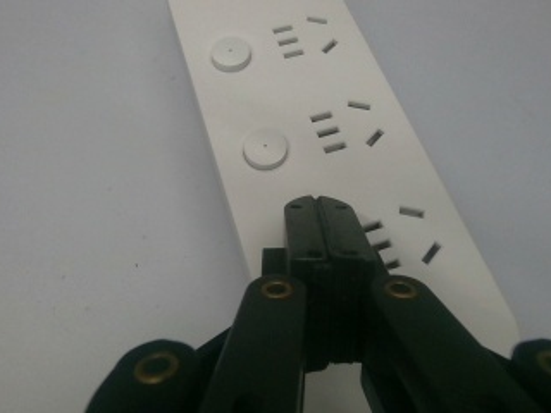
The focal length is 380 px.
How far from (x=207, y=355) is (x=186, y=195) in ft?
0.309

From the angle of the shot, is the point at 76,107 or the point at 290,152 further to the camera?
the point at 76,107

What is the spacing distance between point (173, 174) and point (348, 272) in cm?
10.2

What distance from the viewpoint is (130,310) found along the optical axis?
0.437 feet

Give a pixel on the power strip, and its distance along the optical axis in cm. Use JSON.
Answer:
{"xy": [314, 110], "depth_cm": 12.9}

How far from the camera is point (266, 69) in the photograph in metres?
0.135

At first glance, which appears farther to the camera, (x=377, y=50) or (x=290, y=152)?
(x=377, y=50)

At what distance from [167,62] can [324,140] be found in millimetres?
97

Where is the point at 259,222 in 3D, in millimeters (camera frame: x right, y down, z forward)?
(-5, 5, 105)

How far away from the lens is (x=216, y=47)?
0.137 m

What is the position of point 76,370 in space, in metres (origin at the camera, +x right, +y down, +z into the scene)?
(-0.067, 0.056, 0.125)

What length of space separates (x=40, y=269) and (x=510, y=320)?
0.508ft

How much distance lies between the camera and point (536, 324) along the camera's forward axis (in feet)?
0.441

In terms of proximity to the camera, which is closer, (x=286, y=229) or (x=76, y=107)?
(x=286, y=229)

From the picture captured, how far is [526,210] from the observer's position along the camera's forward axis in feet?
0.497

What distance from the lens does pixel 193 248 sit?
143 millimetres

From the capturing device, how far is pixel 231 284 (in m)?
0.137

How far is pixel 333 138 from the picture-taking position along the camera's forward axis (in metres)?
0.125
